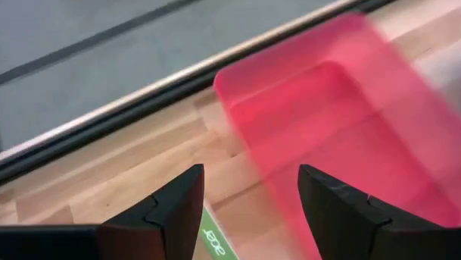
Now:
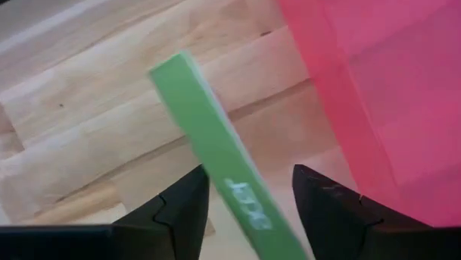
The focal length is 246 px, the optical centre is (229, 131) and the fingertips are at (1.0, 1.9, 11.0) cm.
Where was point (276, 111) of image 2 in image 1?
[242, 202]
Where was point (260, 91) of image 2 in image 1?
[231, 189]
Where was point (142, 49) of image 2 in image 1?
[163, 167]
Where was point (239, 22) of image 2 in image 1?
[218, 150]
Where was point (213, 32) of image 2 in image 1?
[204, 156]
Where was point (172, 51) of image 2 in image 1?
[180, 167]
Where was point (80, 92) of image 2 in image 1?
[121, 195]
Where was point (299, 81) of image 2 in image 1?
[254, 183]
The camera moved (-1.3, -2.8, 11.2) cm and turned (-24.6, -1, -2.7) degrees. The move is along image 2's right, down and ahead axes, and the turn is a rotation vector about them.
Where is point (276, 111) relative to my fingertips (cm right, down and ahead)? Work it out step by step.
In image 1: (242, 202)
Lens distortion: small
With the camera's turn undone = (242, 202) rotated by (24.6, 1, 2.7) degrees = (245, 95)
Shift in x = 245 - 276 = -31 px
Pixels from centre = 245 - 229 = 16 px
Depth = (focal length * move right - pixels from centre * move ahead) / shift = (246 * (-1.3) - 16 * 11.2) / (-31) = (-319.8 - 179.2) / (-31) = -499 / (-31) = 16.1 cm
Right of the camera = (x - centre x) * depth / focal length = (276 - 229) * 16.1 / 246 = 3.1 cm
Down from the camera = (y - centre y) * depth / focal length = (111 - 131) * 16.1 / 246 = -1.3 cm
From the fingertips = (right, down, depth) - fingertips = (3.1, -1.3, 16.1) - (1.0, 1.9, 11.0) = (2.1, -3.2, 5.1) cm
If I closed now, would that point be between the fingertips? no
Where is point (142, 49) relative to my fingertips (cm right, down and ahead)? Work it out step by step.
In image 1: (163, 167)
Lens distortion: small
With the camera's turn undone = (163, 167) rotated by (24.6, 1, 2.7) degrees = (166, 56)
Shift in x = 166 - 142 = 24 px
Pixels from centre = 166 - 229 = -63 px
Depth = (focal length * move right - pixels from centre * move ahead) / shift = (246 * (-1.3) - (-63) * 11.2) / 24 = (-319.8 - (-705.6)) / 24 = 385.8 / 24 = 16.1 cm
Right of the camera = (x - centre x) * depth / focal length = (142 - 229) * 16.1 / 246 = -5.7 cm
Down from the camera = (y - centre y) * depth / focal length = (49 - 131) * 16.1 / 246 = -5.4 cm
From the fingertips = (right, down, depth) - fingertips = (-5.7, -5.4, 16.1) - (1.0, 1.9, 11.0) = (-6.7, -7.3, 5.1) cm
If I closed now, would that point be between the fingertips? no
